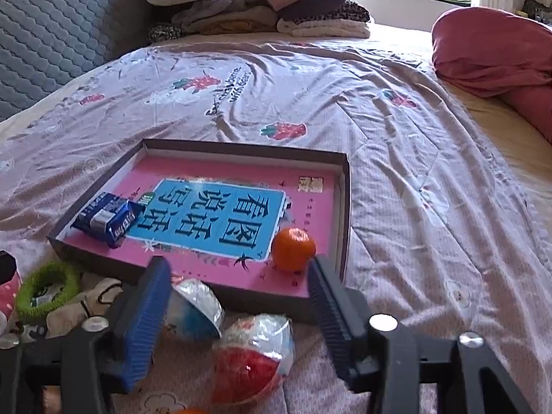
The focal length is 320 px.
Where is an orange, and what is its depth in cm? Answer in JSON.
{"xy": [293, 249], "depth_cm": 26.3}
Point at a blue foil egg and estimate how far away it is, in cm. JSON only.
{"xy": [194, 310], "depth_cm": 20.0}
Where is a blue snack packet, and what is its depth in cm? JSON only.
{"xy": [109, 220], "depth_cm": 31.6}
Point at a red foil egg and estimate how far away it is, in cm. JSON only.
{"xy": [252, 356], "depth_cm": 17.0}
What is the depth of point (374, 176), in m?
0.392
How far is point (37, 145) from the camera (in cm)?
52.9
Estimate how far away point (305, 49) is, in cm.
85.4
